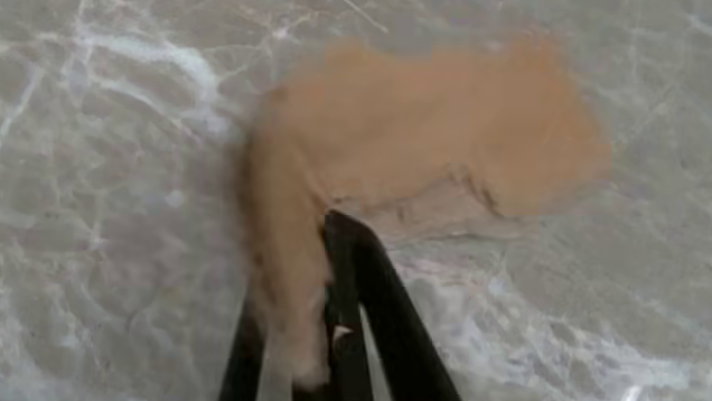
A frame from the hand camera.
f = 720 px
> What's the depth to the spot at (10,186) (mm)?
131 millimeters
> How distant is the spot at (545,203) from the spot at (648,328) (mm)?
29 millimeters
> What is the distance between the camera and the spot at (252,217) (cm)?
13.5 centimeters
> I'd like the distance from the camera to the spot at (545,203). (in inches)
5.6 inches
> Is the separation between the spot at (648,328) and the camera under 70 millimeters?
No
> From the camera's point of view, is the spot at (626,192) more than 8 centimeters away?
Yes
